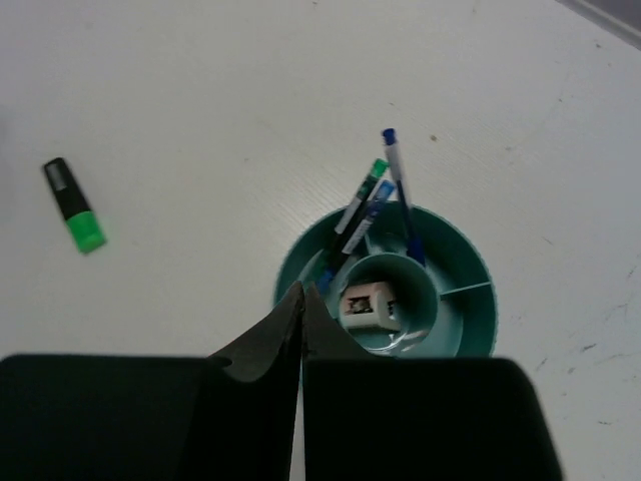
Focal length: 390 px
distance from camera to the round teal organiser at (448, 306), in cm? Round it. About 32 centimetres from the camera.
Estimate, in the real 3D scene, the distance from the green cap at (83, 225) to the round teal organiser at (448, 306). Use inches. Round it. About 13 inches.
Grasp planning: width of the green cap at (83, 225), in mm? Somewhere near 24 millimetres.
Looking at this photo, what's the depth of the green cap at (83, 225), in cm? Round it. The camera is 37 centimetres from the green cap at (83, 225).
